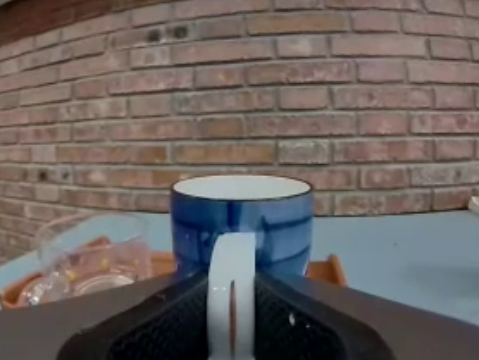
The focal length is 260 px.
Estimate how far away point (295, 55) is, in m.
0.545
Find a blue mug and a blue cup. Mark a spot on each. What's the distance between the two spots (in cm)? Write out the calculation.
Blue mug: at (233, 224), depth ≈ 11.7 cm
Blue cup: at (267, 205), depth ≈ 11.9 cm
Offset in the image plane ≈ 1.8 cm
Depth offset = 11.9 - 11.7 = 0.2 cm
Total distance = √(offset in the image plane² + depth offset²) = √(1.8² + 0.2²) = 1.8 cm
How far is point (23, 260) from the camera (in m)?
0.329
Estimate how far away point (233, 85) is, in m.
0.570
